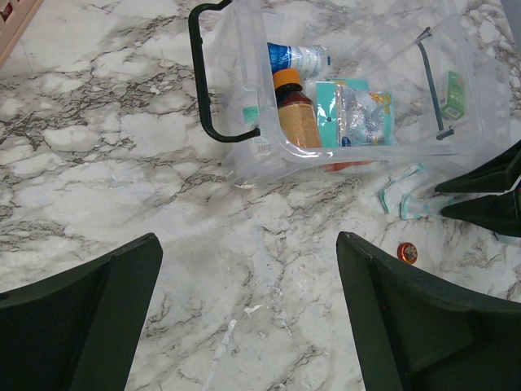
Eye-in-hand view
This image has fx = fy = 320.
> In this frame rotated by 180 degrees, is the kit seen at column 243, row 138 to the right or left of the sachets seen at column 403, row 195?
right
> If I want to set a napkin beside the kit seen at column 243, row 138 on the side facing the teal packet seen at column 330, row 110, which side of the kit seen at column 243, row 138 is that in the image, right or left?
right
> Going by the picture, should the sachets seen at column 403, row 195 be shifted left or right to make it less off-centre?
left
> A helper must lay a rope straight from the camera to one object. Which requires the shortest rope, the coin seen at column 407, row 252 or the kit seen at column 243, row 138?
the kit
